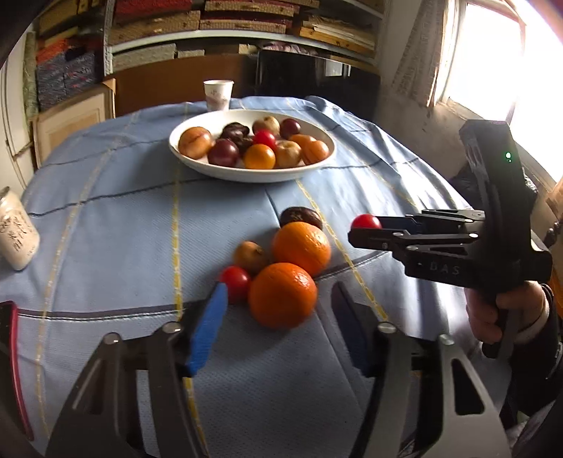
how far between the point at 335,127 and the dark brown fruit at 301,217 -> ~38 centimeters
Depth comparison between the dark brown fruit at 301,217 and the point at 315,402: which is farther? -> My answer is the dark brown fruit at 301,217.
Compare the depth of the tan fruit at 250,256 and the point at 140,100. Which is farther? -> That would be the point at 140,100.
